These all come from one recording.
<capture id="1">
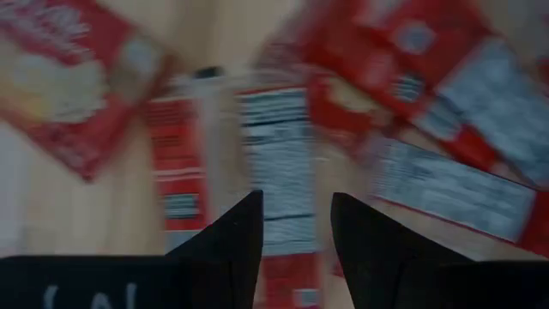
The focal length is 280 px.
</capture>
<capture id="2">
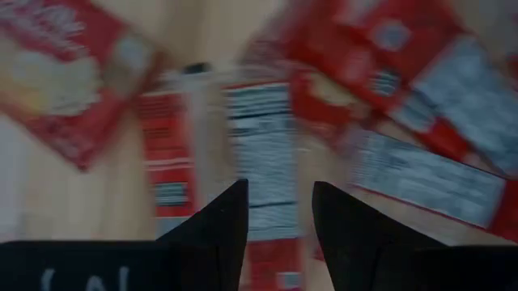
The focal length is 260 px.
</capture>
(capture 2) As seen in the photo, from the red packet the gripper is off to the right.
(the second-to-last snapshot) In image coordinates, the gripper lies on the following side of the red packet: right.
